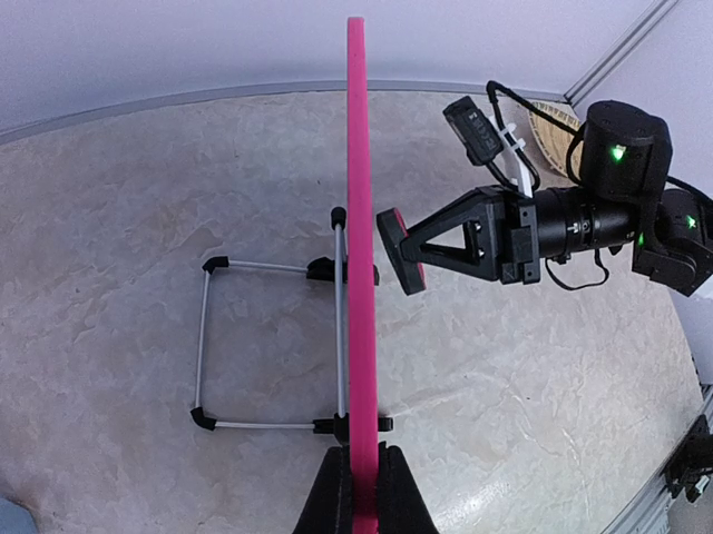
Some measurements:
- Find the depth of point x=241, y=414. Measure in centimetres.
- 32.0 centimetres
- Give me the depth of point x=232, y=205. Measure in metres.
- 0.393 metres
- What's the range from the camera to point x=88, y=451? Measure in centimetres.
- 26.0 centimetres
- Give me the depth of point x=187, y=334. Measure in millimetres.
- 331 millimetres
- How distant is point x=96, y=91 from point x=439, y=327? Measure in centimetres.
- 49.7 centimetres
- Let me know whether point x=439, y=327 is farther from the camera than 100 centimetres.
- No
